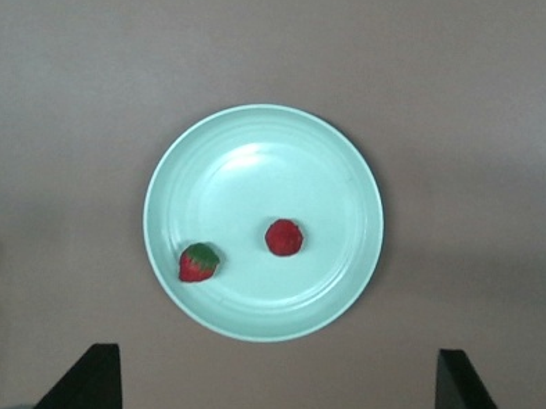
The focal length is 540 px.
Camera distance of the plate in meters? Leave out the unit.
=> 0.458
Verify: width of the round red textured strawberry at column 283, row 236 > 0.01 m?
=> yes
the small red strawberry at column 200, row 261 how wide
[meters] Leave out the unit.
=> 0.032
Give your best guess for how wide the plate is. [meters] Leave out the unit.
=> 0.199
